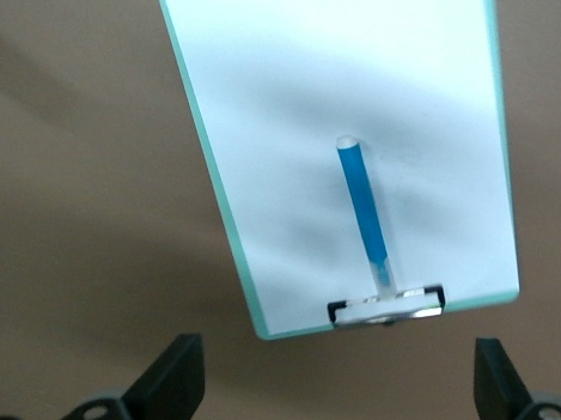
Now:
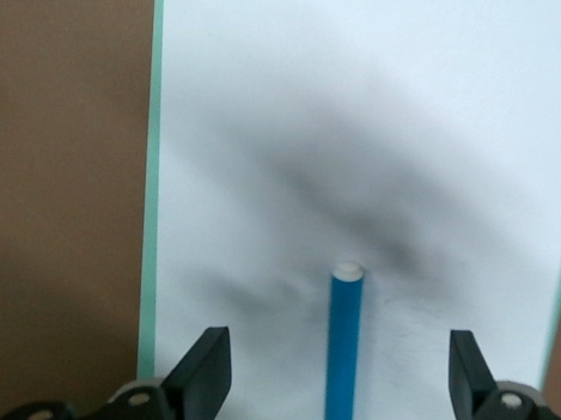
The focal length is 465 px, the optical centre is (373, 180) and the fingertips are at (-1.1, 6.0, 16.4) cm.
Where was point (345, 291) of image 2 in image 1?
[349, 156]
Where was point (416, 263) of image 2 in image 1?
[392, 125]
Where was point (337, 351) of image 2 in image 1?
[358, 198]
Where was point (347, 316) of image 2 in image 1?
[356, 173]
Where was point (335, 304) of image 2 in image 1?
[345, 167]
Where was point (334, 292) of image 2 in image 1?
[342, 159]
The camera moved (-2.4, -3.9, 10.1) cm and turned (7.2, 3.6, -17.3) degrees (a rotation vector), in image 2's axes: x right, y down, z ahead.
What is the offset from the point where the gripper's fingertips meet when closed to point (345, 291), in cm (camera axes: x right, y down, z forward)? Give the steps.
Same point in image 1: (349, 156)
Lens distortion: small
With the camera's turn undone = (349, 156) rotated by (-7.2, -3.6, 17.3) degrees = (319, 203)
Shift in y = 203 − 291 = -88 px
Pixels from centre = 203 − 180 = 23 px
Depth = (focal length × move down − pixels from centre × move ahead) ÷ shift = (465 × (-3.9) − 23 × 10.1) ÷ (-88) = (-1813.5 − 232.3) ÷ (-88) = -2045.8 ÷ (-88) = 23.2 cm
Right of the camera = (x − centre x) × depth ÷ focal length = (345 − 373) × 23.2 ÷ 465 = -1.4 cm
Down from the camera = (y − centre y) × depth ÷ focal length = (291 − 180) × 23.2 ÷ 465 = 5.5 cm
Offset = (right, down, depth) − fingertips = (-1.4, 5.5, 23.2) − (-1.1, 6.0, 16.4) = (-0.3, -0.5, 6.8) cm
Would closing now pinch that exact spot? no
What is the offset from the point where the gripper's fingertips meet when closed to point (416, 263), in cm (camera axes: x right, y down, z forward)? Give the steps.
Same point in image 1: (392, 125)
Lens distortion: small
With the camera's turn undone = (392, 125) rotated by (-7.2, -3.6, 17.3) degrees = (370, 187)
Shift in y = 187 − 263 = -76 px
Pixels from centre = 187 − 180 = 7 px
Depth = (focal length × move down − pixels from centre × move ahead) ÷ shift = (465 × (-3.9) − 7 × 10.1) ÷ (-76) = (-1813.5 − 70.7) ÷ (-76) = -1884.2 ÷ (-76) = 24.8 cm
Right of the camera = (x − centre x) × depth ÷ focal length = (416 − 373) × 24.8 ÷ 465 = 2.3 cm
Down from the camera = (y − centre y) × depth ÷ focal length = (263 − 180) × 24.8 ÷ 465 = 4.4 cm
Offset = (right, down, depth) − fingertips = (2.3, 4.4, 24.8) − (-1.1, 6.0, 16.4) = (3.4, -1.6, 8.4) cm
Would closing now pinch that exact spot? no
